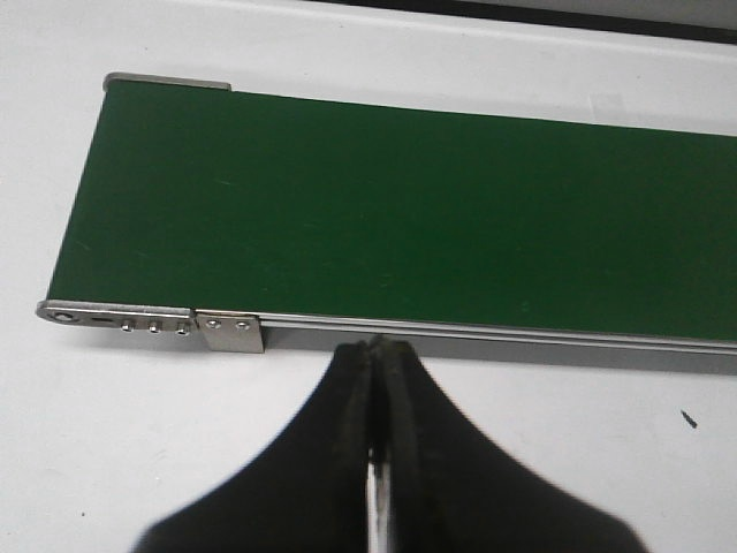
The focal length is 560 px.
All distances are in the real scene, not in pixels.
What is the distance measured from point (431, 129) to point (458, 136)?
19 millimetres

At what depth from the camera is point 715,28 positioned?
533 mm

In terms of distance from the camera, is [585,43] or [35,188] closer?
[35,188]

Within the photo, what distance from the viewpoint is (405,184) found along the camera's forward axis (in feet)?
1.150

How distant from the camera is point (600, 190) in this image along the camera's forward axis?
36.4cm

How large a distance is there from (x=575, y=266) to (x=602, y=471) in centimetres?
13.2

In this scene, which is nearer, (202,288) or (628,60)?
(202,288)

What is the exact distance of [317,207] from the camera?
33.8 centimetres

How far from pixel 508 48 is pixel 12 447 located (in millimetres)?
474

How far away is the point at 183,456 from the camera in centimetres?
33.4

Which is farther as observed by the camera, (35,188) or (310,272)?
(35,188)

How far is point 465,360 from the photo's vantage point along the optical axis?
1.242 ft

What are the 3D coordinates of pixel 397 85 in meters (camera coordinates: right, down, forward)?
(0.024, -0.138, 0.474)

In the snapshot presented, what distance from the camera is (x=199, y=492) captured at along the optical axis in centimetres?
32.5

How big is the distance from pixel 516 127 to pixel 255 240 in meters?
0.189

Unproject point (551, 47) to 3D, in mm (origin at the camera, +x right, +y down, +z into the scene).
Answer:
(163, -182, 510)

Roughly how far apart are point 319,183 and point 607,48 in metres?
0.332

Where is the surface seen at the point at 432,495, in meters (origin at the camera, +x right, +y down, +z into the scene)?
(0.007, 0.028, 0.065)

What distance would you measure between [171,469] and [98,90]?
0.286 meters

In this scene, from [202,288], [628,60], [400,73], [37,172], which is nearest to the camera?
[202,288]

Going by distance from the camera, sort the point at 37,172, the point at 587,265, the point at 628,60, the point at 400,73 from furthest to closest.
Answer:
the point at 628,60, the point at 400,73, the point at 37,172, the point at 587,265

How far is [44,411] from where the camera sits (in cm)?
33.7

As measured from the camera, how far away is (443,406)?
3.59 inches
